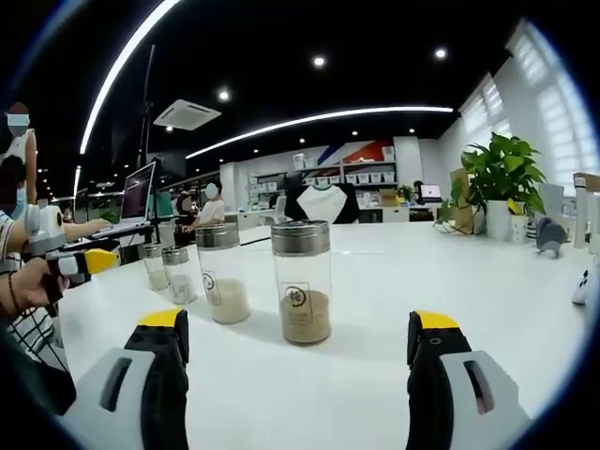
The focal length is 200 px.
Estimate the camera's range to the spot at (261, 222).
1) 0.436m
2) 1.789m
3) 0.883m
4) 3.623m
4)

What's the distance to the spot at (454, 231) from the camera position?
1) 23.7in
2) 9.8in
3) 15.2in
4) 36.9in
1)

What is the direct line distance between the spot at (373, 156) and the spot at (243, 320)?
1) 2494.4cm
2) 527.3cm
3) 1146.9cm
2)

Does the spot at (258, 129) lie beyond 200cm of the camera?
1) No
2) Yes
2)

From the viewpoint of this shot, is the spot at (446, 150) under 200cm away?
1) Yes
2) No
2)

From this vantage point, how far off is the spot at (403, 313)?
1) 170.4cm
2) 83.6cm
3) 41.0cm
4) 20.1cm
4)

